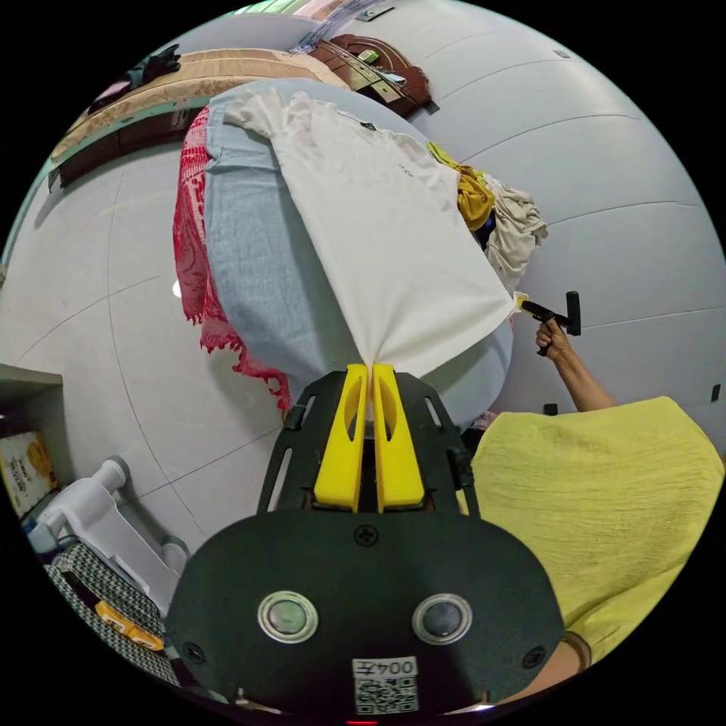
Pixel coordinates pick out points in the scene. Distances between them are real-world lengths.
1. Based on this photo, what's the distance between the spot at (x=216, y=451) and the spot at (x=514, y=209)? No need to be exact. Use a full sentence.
Going straight from the spot at (x=216, y=451) to the spot at (x=514, y=209) covers 2.08 meters.
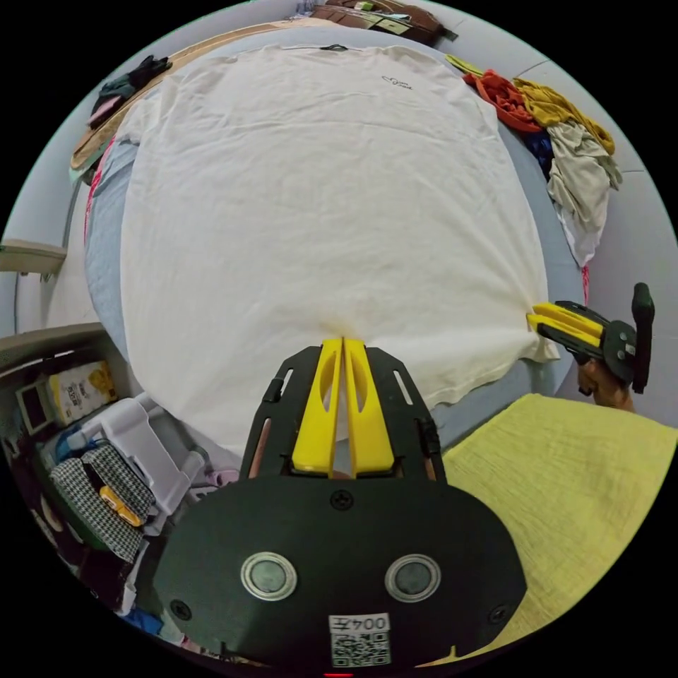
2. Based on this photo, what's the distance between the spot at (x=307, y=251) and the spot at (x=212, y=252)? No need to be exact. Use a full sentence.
Going straight from the spot at (x=307, y=251) to the spot at (x=212, y=252) covers 0.13 meters.
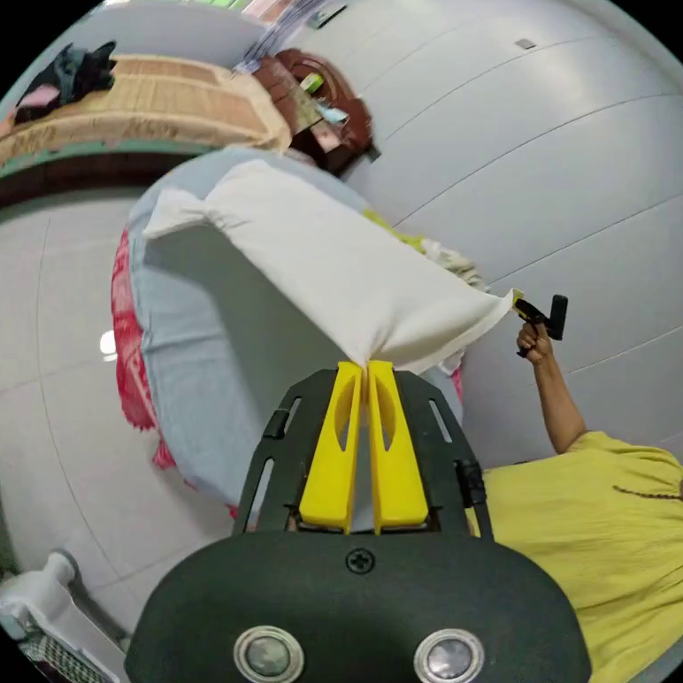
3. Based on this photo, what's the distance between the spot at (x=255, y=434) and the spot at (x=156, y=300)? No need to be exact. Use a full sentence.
Going straight from the spot at (x=255, y=434) to the spot at (x=156, y=300) covers 0.37 meters.
